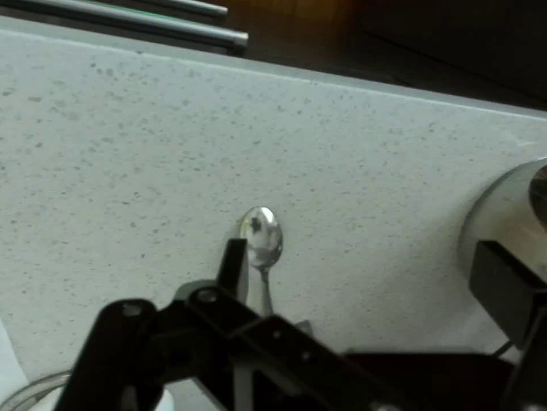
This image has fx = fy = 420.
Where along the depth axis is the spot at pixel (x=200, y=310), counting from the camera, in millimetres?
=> I'd estimate 108 millimetres.
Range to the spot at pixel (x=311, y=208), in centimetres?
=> Depth: 33.0 centimetres.
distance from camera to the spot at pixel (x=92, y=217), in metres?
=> The spot at pixel (x=92, y=217) sits about 0.273 metres away.
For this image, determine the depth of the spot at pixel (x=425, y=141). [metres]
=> It's 0.333 metres away.
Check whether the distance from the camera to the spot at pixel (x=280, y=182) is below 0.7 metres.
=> Yes
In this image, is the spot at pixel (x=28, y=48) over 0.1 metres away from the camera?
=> Yes
